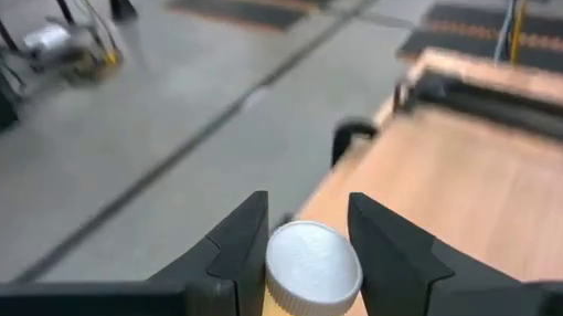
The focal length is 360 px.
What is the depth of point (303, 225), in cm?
10.0
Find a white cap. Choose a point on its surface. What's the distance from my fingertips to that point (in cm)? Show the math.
Where the fingertips would meet: at (310, 208), depth ≈ 11.0 cm
White cap: at (314, 270), depth ≈ 8.9 cm
Forward = object depth − fingertip depth = 8.9 − 11.0 = -2.1 cm
Right of the fingertips ≈ -0.1 cm
Down from the fingertips ≈ 1.2 cm
Distance = √(forward² + right² + down²) = √((-2.1)² + (-0.1)² + 1.2²) = 2.4 cm
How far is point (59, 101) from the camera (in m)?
2.278
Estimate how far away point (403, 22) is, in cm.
269.1
